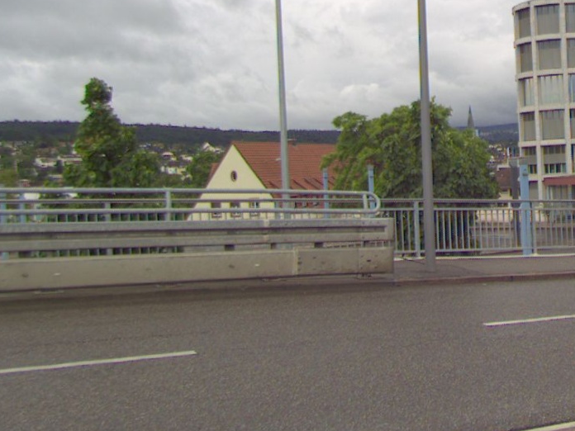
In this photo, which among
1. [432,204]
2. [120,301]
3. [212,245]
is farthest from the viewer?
[432,204]

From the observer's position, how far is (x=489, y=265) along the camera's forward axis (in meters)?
12.2

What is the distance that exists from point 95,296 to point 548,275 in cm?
623

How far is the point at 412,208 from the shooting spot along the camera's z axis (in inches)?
553

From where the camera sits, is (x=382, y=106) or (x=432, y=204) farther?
(x=382, y=106)

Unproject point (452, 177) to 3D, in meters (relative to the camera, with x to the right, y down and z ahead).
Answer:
(3.04, -0.68, 14.92)

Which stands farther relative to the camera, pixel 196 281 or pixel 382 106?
pixel 382 106

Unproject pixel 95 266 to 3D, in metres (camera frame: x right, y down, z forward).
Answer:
(-2.18, 0.56, 10.43)

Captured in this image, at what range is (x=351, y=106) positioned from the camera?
60.9 meters

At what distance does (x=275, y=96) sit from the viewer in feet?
48.8

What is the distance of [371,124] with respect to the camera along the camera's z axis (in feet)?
194

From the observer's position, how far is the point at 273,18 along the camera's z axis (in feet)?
48.5

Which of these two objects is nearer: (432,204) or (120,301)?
(120,301)

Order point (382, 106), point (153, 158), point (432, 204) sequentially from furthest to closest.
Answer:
point (382, 106), point (432, 204), point (153, 158)

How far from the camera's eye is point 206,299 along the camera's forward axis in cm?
1065

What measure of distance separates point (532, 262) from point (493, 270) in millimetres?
981

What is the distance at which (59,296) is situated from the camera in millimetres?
10171

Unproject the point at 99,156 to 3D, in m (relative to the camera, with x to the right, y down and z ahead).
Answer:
(-2.77, -0.89, 13.35)

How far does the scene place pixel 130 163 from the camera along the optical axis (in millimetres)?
13323

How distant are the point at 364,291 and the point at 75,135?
5213 mm

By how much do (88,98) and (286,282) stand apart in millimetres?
4740

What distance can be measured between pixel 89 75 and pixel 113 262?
409 centimetres

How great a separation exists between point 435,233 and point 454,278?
348cm
